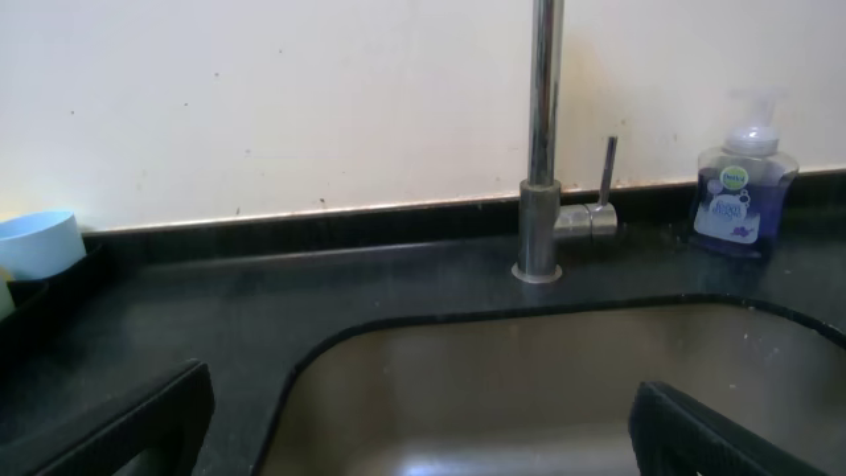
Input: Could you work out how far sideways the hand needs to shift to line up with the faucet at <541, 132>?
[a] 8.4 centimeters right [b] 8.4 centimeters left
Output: a
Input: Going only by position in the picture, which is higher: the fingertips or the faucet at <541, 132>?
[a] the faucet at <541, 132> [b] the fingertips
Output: a
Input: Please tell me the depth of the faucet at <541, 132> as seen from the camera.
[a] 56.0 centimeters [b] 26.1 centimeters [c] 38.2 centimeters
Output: c
